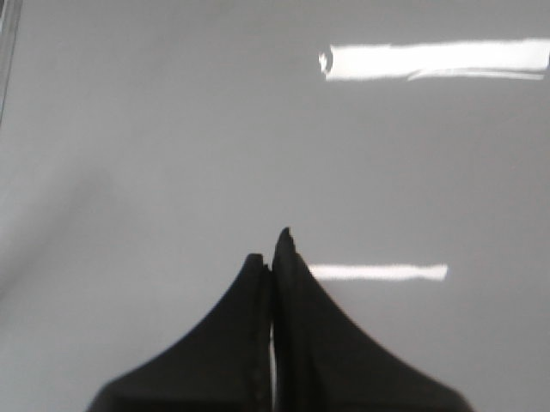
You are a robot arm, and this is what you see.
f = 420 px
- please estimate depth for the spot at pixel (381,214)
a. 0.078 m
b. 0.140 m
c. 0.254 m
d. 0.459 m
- d
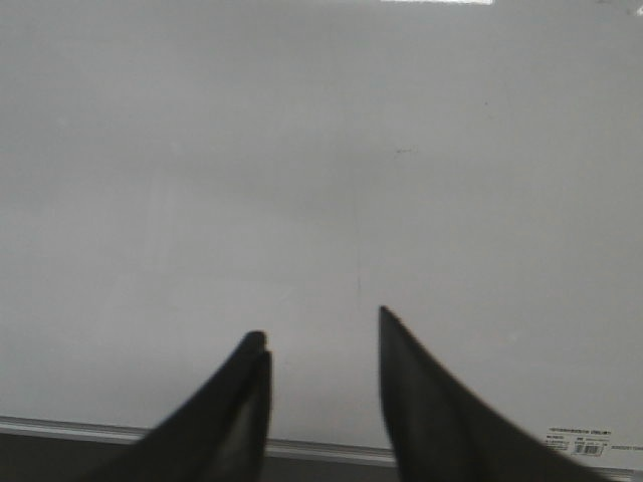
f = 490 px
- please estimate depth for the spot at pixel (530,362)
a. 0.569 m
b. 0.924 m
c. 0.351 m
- c
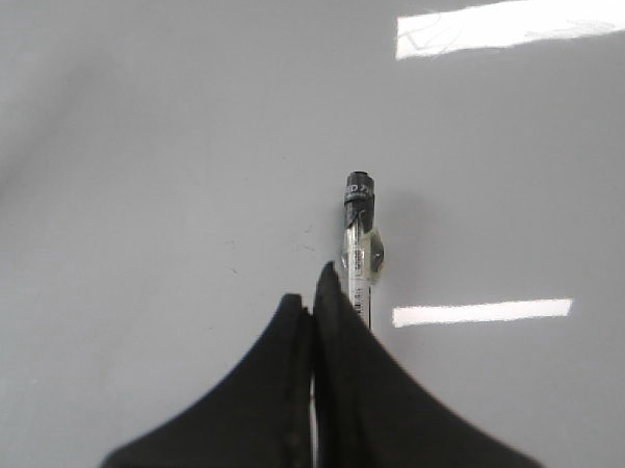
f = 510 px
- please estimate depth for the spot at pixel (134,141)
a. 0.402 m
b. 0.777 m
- a
